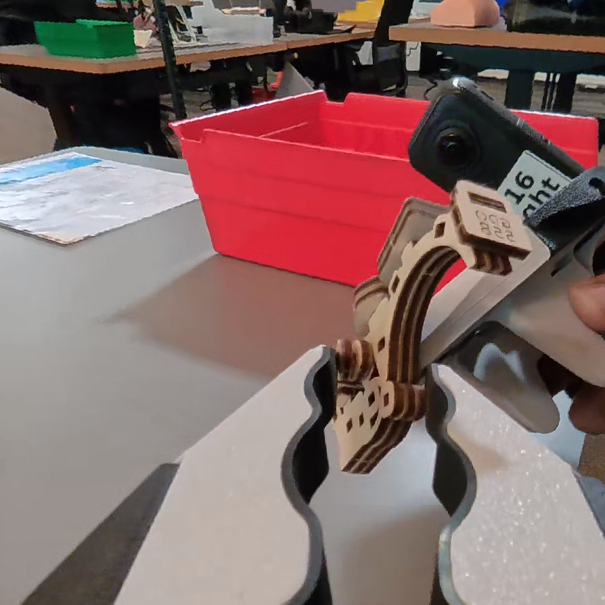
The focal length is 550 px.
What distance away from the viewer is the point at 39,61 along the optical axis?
7.962 feet

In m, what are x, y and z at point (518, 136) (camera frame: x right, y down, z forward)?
(0.102, -0.074, 0.258)

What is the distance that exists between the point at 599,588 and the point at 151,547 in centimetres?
6.3

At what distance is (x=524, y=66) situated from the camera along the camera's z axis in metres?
1.608

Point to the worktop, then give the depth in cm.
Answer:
(24, 398), 33.7 cm

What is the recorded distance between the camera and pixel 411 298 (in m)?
0.135

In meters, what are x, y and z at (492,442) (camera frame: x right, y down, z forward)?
(0.035, 0.026, 0.093)

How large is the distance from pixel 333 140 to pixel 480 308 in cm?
49.1

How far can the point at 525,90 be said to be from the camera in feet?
5.454

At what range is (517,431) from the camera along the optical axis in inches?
3.77

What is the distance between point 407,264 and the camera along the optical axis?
137 millimetres

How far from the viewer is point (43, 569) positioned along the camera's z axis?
0.732 ft

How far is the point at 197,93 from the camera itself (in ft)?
16.018
